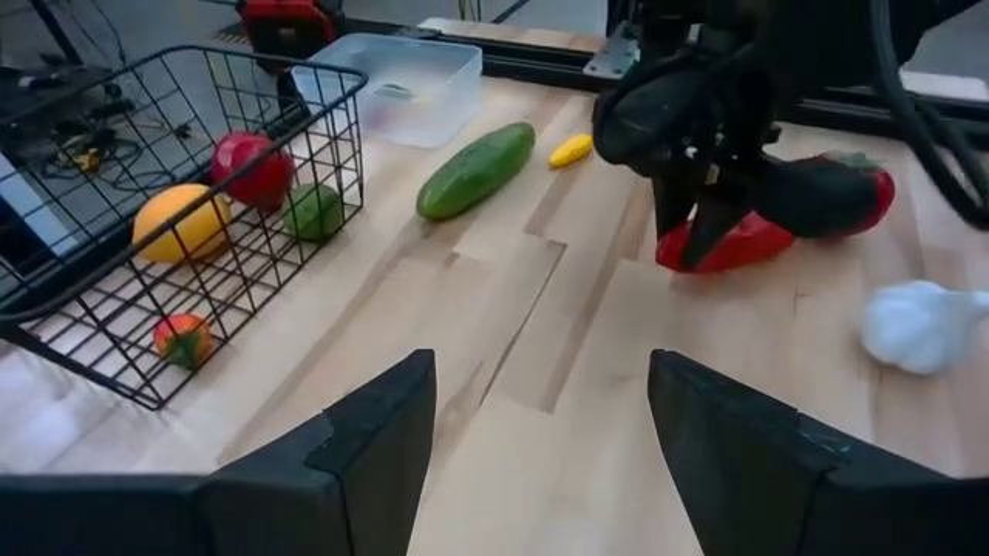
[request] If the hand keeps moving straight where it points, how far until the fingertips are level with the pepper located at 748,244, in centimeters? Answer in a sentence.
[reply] The forward distance from the fingertips along the tool axis to the pepper located at 748,244 is 26.9 centimeters.
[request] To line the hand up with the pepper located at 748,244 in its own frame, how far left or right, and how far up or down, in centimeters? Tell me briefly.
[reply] Go 17.8 centimeters to the right and 4.6 centimeters down.
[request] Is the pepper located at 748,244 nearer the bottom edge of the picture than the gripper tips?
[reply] No.
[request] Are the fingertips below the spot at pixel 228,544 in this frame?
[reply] No.
